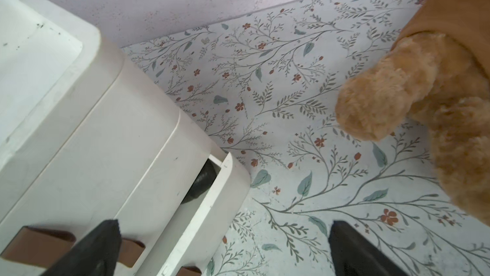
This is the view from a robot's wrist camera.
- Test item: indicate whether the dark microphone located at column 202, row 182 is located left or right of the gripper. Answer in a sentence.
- The dark microphone located at column 202, row 182 is positioned to the gripper's left.
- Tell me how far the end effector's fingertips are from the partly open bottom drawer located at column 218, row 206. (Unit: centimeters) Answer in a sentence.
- The distance from the fingertips to the partly open bottom drawer located at column 218, row 206 is 17.0 cm.
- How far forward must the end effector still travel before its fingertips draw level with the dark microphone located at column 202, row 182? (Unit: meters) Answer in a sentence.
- In the gripper's forward direction, the gap from the tips to the dark microphone located at column 202, row 182 measures 0.146 m.
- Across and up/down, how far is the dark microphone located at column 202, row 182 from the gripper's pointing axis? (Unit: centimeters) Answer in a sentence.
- The sideways and vertical offset from the gripper's axis to the dark microphone located at column 202, row 182 is 3.0 cm left and 11.2 cm down.
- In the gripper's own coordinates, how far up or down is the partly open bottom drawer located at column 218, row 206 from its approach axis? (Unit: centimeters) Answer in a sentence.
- The gripper's vertical error to the partly open bottom drawer located at column 218, row 206, expressed in its own frame, is 12.1 cm down.
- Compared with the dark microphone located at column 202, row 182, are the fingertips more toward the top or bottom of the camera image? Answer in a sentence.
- The fingertips are nearer the bottom of the camera image than the dark microphone located at column 202, row 182.
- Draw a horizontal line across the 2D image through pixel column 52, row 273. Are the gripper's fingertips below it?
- No.
